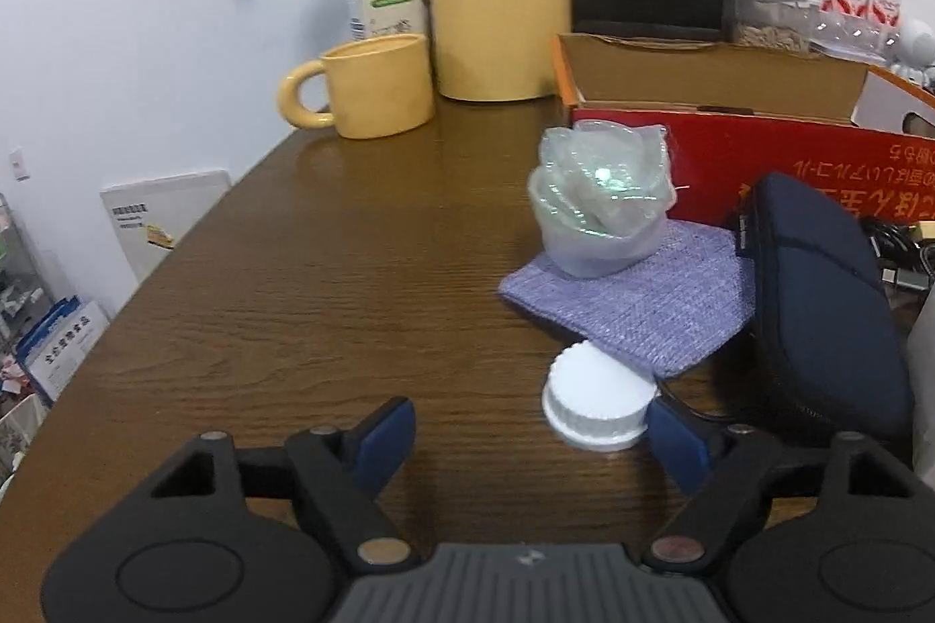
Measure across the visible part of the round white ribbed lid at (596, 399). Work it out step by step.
Physical size ≈ 3.2 cm
Edges: (570, 443), (620, 362)
Apparent size = √((620 - 570)² + (443 - 362)²) = 95 px
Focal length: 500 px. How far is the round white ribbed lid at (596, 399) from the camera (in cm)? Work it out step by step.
Distance = focal length · physical size / apparent size = 500 · 3.2 / 95 = 16.8 cm
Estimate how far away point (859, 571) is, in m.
0.047
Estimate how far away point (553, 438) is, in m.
0.164
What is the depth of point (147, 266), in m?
0.938
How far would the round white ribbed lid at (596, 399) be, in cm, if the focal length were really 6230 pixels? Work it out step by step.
Distance = focal length · physical size / apparent size = 6230 · 3.2 / 95 = 209.9 cm
